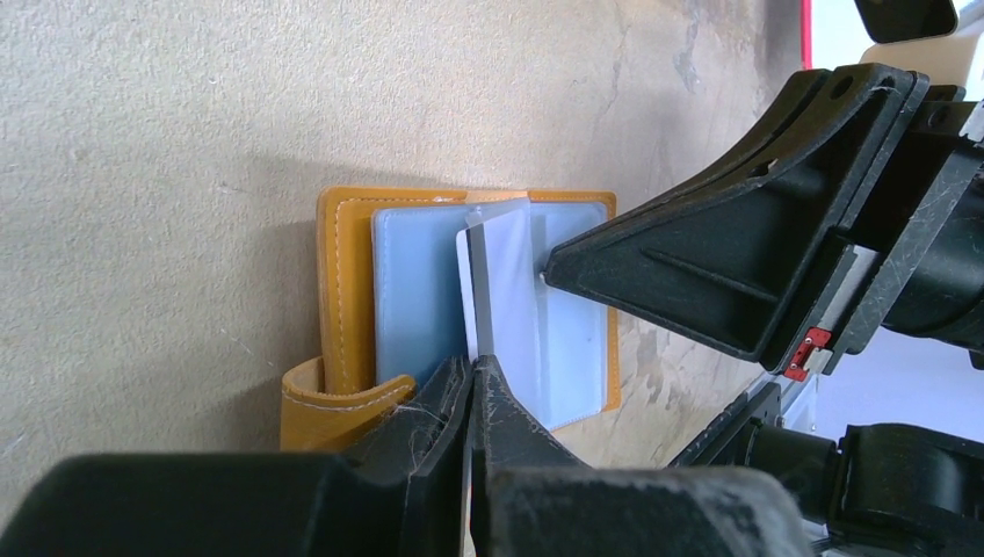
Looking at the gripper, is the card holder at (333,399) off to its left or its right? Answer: I'd say left.
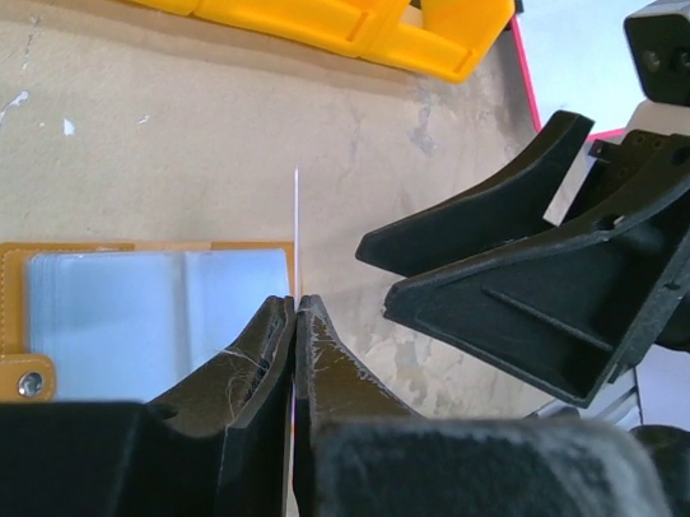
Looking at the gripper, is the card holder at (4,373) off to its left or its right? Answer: I'd say left.
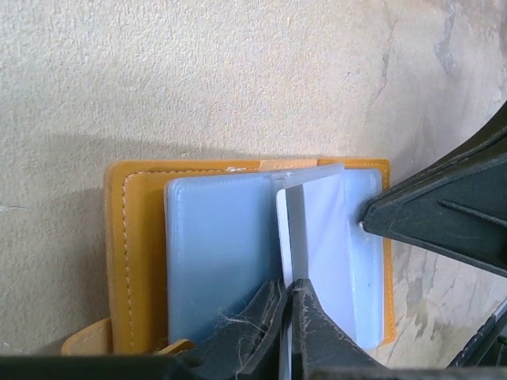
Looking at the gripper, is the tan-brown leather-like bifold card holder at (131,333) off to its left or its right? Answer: I'd say left.
